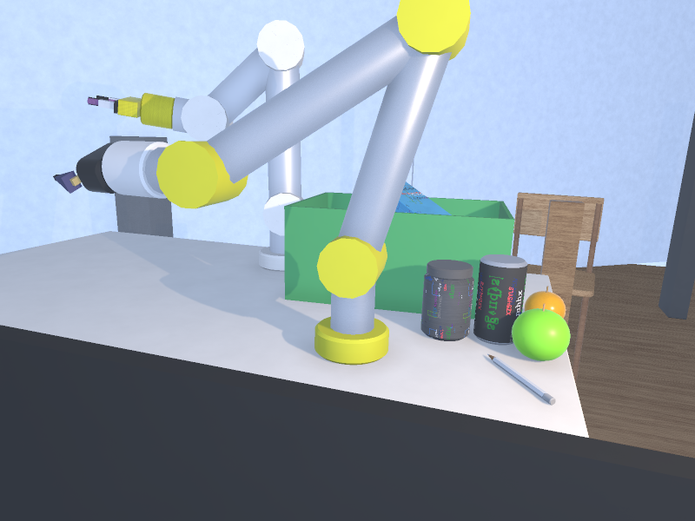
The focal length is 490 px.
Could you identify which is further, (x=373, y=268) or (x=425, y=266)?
(x=425, y=266)

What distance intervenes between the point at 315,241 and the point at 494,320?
1.068ft

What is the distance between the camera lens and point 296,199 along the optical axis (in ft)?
3.404

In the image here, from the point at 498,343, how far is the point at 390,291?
0.671 feet

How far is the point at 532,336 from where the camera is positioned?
629 mm

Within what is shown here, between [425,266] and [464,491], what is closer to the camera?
[464,491]

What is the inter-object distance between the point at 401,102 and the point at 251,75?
0.545 m

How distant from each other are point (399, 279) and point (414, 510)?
1.791 feet

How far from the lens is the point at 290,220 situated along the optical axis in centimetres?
84.3

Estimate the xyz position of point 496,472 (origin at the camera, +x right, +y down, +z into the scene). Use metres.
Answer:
(0.082, 0.117, 0.268)

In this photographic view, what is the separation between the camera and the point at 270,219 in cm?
104.3

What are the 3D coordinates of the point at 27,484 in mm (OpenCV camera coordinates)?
(-267, 187, 405)

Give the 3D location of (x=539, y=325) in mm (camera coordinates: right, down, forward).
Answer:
(249, 84, 628)

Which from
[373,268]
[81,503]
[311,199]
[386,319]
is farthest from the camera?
[311,199]

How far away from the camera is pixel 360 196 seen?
1.959ft

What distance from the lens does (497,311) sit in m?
0.690

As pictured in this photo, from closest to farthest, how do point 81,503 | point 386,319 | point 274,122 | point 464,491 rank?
1. point 464,491
2. point 81,503
3. point 274,122
4. point 386,319

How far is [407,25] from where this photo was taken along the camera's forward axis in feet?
1.728

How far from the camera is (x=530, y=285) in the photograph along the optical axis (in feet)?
3.318

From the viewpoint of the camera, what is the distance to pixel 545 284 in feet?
3.348

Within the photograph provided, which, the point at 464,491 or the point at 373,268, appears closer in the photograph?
the point at 464,491

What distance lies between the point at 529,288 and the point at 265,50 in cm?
71.3

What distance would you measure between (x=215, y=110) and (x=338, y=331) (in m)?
0.605
